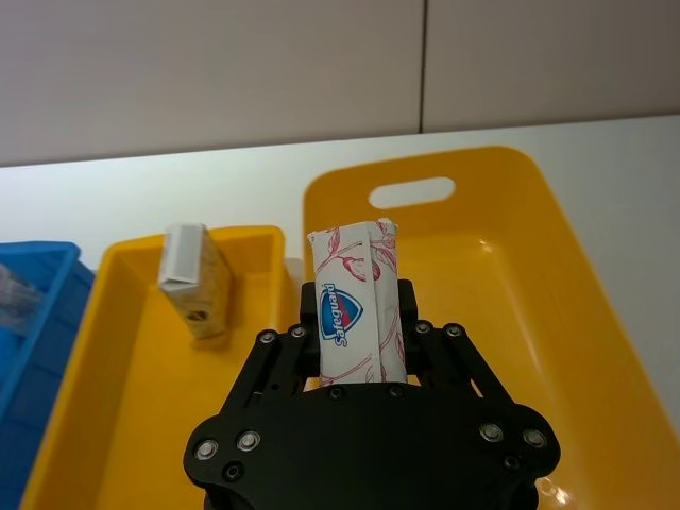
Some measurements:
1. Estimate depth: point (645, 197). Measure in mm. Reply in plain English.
From where the picture was taken, point (645, 197) is about 485 millimetres away.
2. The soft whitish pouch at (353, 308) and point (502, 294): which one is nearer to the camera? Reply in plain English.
In the depth comparison of the soft whitish pouch at (353, 308) and point (502, 294), the closer one is the soft whitish pouch at (353, 308).
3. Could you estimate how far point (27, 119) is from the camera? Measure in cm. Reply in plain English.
The camera sees point (27, 119) at a depth of 54.5 centimetres.
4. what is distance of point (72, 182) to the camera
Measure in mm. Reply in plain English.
The distance between the lens and point (72, 182) is 573 millimetres.
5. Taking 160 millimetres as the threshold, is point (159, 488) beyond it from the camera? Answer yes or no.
Yes
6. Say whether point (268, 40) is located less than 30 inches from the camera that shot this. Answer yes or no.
Yes
